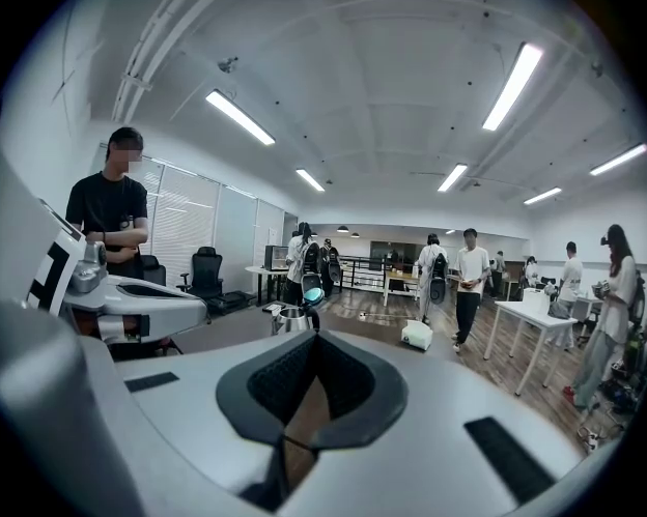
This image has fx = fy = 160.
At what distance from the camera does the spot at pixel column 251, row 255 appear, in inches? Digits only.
141.0
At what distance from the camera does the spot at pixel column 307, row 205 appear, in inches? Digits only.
218.7
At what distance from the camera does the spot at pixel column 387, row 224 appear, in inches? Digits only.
182.1
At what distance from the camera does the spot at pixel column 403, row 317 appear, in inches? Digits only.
113.7
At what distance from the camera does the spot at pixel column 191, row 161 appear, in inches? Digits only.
76.7
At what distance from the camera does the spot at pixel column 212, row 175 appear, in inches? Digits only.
93.7
